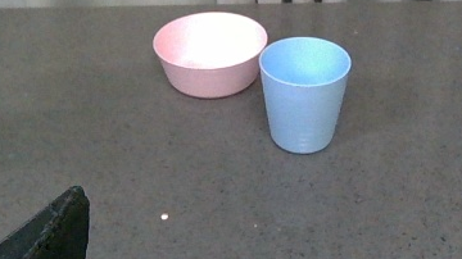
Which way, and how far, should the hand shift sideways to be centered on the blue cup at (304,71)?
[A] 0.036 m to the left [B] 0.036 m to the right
B

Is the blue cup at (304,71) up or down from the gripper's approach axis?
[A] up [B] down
B

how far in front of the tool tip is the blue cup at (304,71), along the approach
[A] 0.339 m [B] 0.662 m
A

